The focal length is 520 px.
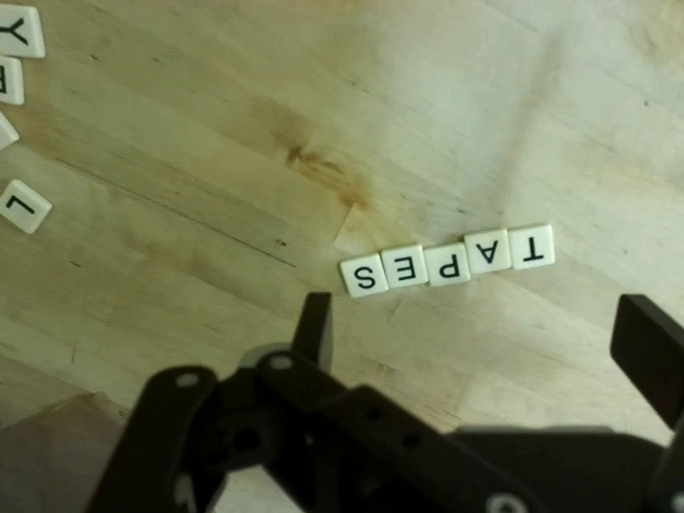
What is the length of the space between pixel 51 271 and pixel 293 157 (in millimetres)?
134

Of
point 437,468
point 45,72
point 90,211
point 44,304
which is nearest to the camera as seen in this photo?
point 437,468

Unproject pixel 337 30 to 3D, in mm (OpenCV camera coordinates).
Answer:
(-2, -87, 202)

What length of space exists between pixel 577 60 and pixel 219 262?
17.5cm

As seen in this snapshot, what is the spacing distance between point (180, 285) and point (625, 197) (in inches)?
8.09

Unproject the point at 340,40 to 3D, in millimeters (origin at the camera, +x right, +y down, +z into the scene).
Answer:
(0, -84, 204)

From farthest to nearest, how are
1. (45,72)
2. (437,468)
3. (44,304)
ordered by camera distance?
(44,304)
(45,72)
(437,468)

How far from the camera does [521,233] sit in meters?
0.224

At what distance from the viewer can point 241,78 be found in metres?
0.214

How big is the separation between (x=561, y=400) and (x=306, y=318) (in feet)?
0.591

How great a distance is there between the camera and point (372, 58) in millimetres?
205

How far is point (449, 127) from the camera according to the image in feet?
0.695

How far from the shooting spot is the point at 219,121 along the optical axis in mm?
222

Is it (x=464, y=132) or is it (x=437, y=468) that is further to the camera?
(x=464, y=132)

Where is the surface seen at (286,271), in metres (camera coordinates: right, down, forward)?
(-0.026, 0.007, 0.247)

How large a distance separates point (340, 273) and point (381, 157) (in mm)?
58

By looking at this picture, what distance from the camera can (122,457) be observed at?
3.48 inches

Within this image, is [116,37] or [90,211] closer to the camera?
[116,37]

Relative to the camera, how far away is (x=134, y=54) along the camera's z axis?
0.215m

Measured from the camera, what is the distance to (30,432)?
29.5 cm

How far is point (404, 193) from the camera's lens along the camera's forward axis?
22.6cm

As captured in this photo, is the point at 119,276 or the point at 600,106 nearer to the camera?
the point at 600,106

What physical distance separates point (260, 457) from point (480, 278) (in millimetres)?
150
